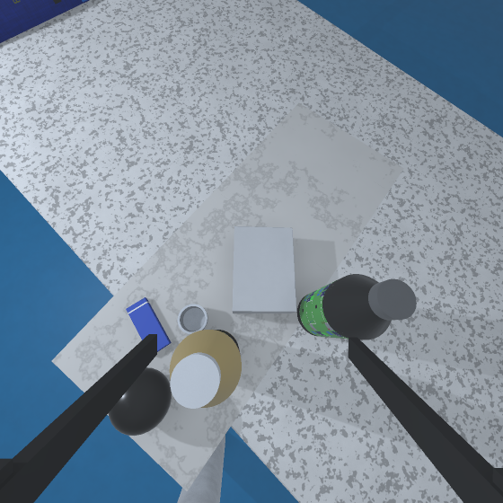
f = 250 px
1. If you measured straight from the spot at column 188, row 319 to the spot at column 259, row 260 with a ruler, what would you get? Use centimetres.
12.7
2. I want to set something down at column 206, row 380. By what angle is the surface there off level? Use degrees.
0
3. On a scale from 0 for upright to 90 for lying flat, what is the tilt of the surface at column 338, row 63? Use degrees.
90
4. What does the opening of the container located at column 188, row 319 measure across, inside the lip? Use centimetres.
3.3
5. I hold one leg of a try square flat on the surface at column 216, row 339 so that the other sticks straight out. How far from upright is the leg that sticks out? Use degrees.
66
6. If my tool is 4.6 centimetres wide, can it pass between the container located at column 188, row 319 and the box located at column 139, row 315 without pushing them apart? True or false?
False
